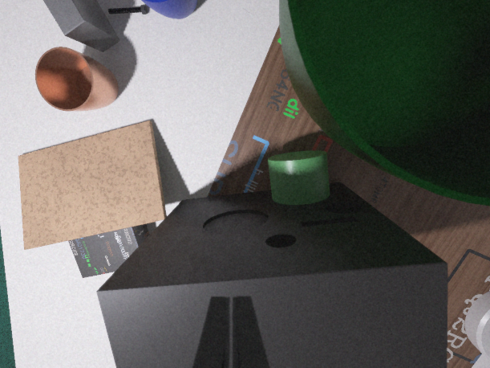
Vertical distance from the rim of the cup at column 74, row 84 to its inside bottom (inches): 1.9
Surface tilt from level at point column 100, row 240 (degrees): 0
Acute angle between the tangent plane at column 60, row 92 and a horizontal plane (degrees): 85
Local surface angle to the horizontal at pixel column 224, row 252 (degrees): 90
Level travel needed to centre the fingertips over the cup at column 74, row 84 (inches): 7.5
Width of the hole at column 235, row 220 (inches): 2.1
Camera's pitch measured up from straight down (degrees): 14
